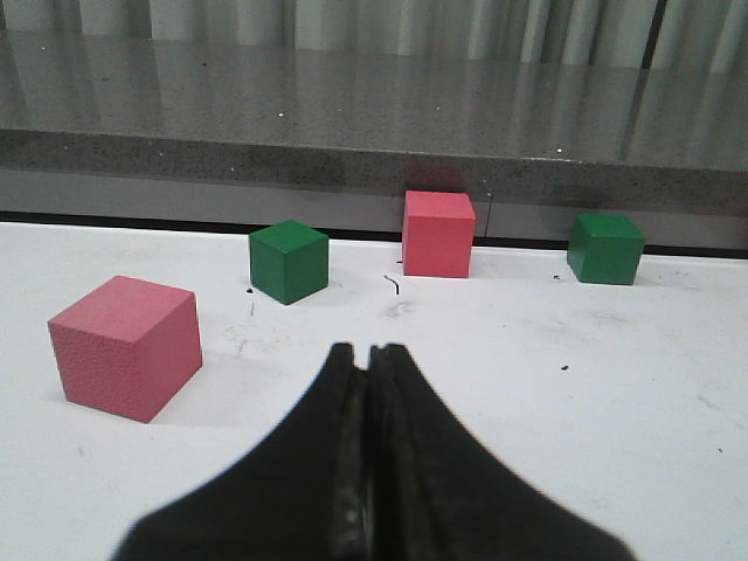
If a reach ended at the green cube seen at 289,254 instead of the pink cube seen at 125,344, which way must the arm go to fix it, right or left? Left.
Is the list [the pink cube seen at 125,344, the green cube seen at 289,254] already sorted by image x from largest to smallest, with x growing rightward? No.
